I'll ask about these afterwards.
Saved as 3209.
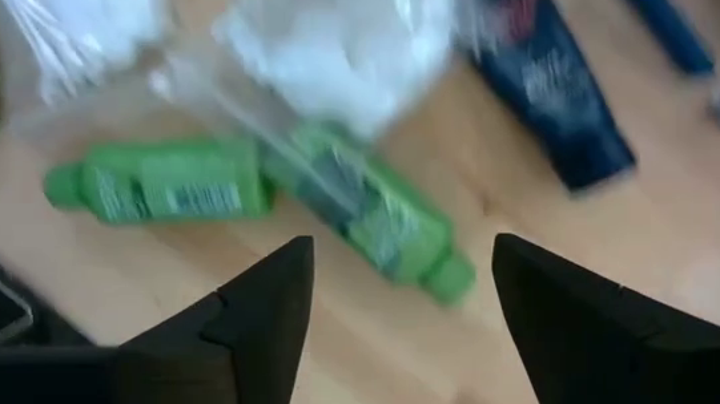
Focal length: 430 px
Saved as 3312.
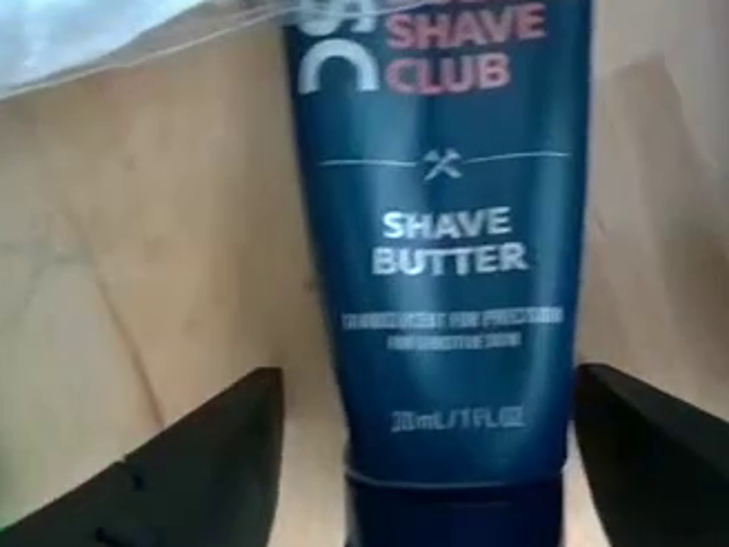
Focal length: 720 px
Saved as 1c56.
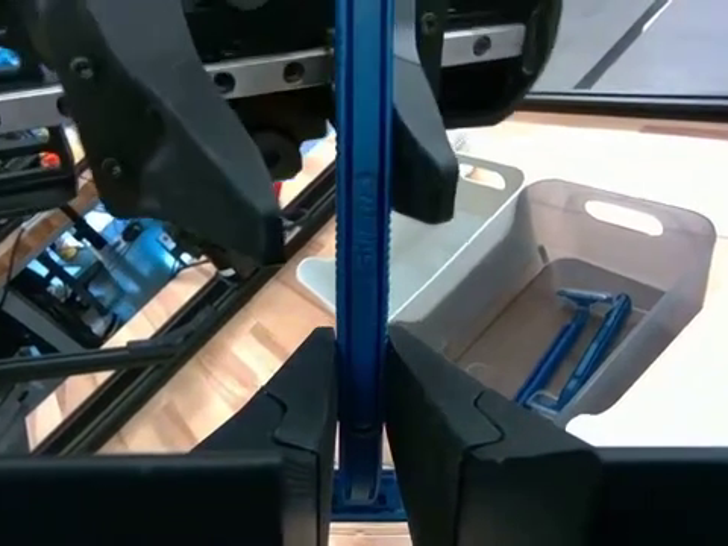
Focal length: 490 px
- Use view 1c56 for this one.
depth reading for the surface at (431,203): 90 millimetres.
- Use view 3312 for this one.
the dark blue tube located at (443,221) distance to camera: 84 millimetres.
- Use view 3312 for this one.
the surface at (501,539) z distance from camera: 87 millimetres.
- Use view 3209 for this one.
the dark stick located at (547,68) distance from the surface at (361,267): 117 millimetres.
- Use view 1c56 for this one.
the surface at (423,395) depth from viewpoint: 75 millimetres.
